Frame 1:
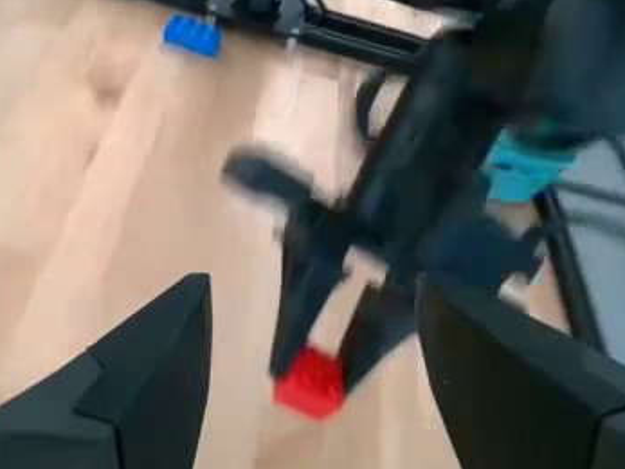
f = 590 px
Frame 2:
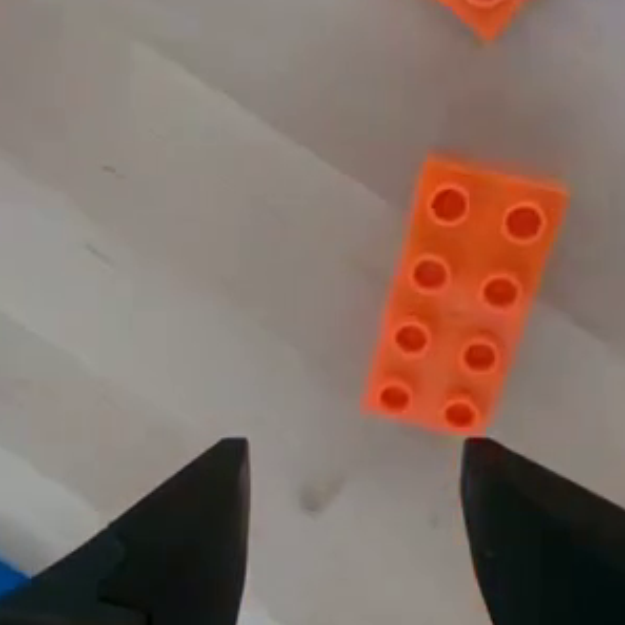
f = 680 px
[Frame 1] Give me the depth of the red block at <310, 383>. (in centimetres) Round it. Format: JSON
{"result_cm": 30}
